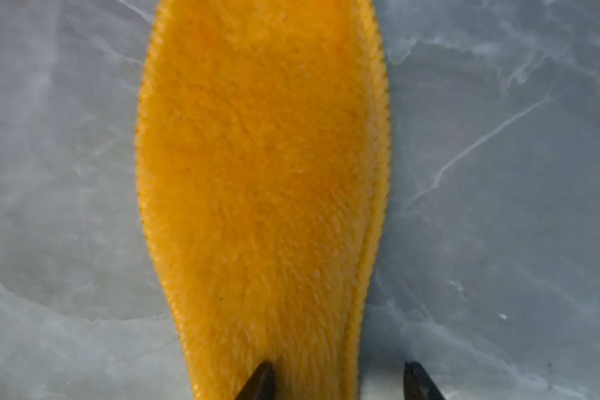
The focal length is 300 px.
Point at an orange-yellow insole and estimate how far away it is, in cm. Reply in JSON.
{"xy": [264, 120], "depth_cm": 9.3}
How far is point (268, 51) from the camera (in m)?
0.092
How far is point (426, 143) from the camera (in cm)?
9.7
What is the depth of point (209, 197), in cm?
9.6
